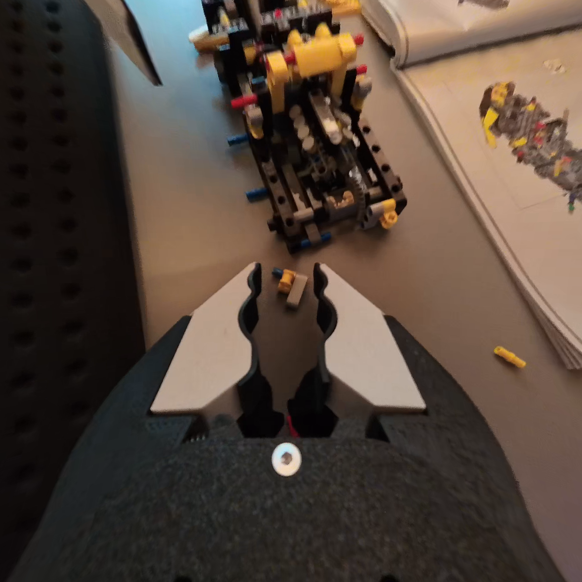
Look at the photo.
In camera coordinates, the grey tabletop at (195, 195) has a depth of 7.1 in.
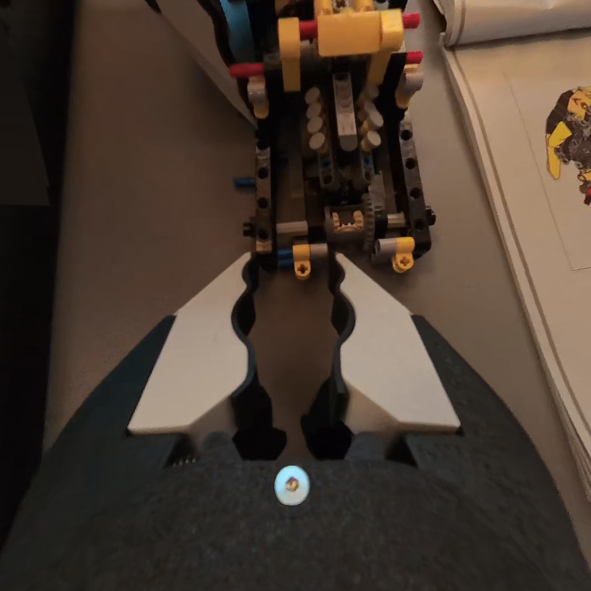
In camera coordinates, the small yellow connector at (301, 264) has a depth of 5.4 in.
